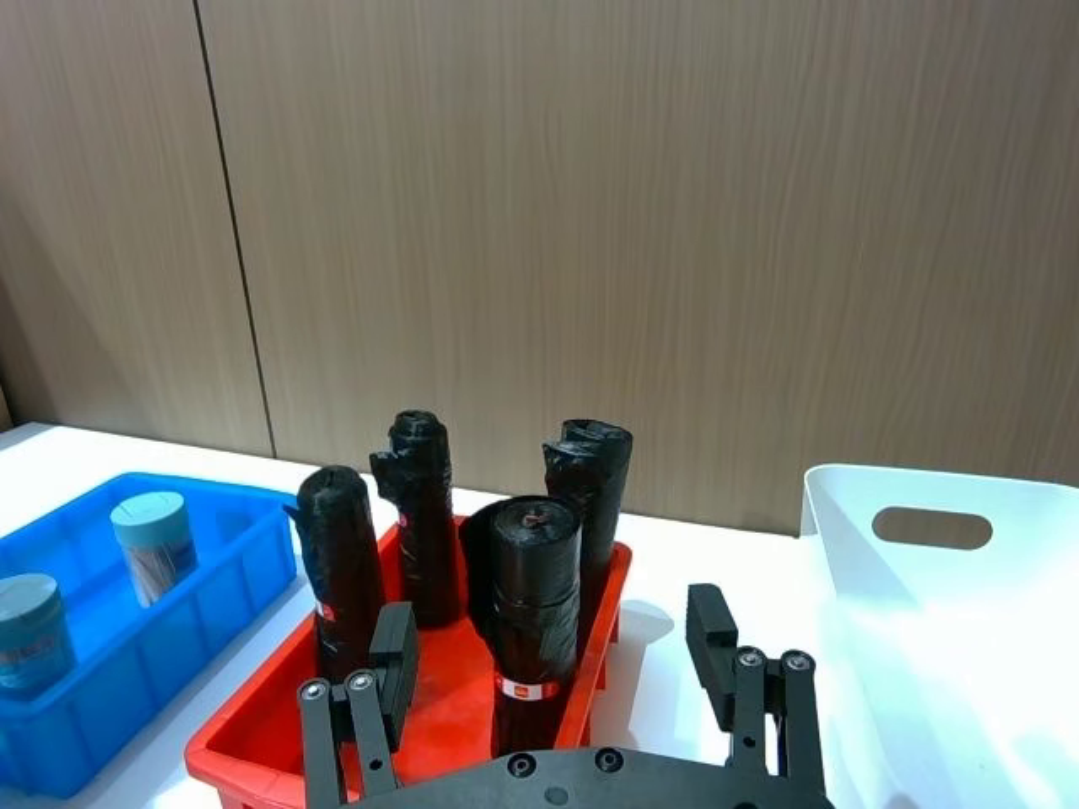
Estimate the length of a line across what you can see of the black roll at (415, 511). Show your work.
Real span ≈ 15.9 cm
Edges: (404, 411), (428, 626)
Span in pixels = √((428 − 404)² + (626 − 411)²) = 216 px
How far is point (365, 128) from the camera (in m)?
0.59
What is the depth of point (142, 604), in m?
0.50
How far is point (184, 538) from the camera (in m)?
0.49
